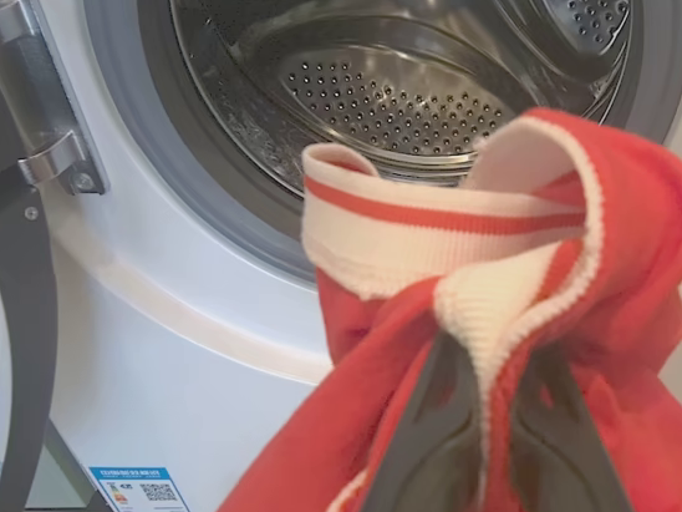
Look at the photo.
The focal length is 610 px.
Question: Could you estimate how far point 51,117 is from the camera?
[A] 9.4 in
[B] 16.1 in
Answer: B

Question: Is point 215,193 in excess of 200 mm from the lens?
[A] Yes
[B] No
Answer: A

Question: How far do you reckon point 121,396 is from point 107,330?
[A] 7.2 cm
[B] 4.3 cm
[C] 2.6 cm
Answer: A

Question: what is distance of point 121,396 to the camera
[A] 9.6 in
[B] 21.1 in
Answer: B

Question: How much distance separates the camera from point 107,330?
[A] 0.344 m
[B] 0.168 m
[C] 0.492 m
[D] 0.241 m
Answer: C

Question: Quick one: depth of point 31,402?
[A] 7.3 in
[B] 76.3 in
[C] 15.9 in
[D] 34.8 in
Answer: C

